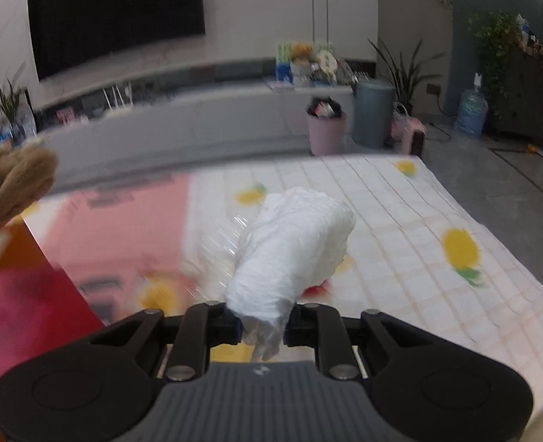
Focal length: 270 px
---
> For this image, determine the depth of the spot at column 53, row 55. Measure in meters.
1.11
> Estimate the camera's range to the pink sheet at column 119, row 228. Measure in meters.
0.39
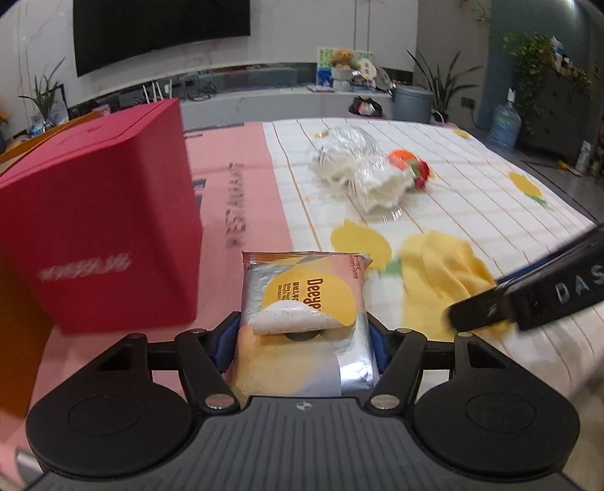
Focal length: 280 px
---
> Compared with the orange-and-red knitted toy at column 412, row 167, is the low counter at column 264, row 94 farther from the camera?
yes
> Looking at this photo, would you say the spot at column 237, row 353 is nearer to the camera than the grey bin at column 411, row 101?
yes
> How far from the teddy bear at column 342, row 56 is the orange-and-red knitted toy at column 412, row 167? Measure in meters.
1.65
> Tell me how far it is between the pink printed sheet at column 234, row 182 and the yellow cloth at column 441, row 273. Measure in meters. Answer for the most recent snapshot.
0.23
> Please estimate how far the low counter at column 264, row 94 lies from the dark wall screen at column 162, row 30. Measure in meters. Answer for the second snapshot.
0.79
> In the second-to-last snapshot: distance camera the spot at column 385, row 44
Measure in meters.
1.57
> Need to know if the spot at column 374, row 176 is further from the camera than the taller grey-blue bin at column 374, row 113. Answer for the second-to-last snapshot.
no
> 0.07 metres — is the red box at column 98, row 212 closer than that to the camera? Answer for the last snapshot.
no
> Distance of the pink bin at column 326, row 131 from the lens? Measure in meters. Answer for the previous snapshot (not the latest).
1.30
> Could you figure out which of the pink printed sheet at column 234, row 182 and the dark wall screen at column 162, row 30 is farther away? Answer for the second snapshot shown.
dark wall screen
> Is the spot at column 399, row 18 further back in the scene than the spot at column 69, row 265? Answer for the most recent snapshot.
yes
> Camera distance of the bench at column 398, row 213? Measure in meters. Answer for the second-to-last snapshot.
0.40
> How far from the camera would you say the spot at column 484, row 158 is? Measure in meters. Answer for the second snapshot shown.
0.39
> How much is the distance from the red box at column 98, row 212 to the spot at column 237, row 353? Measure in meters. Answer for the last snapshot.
0.09
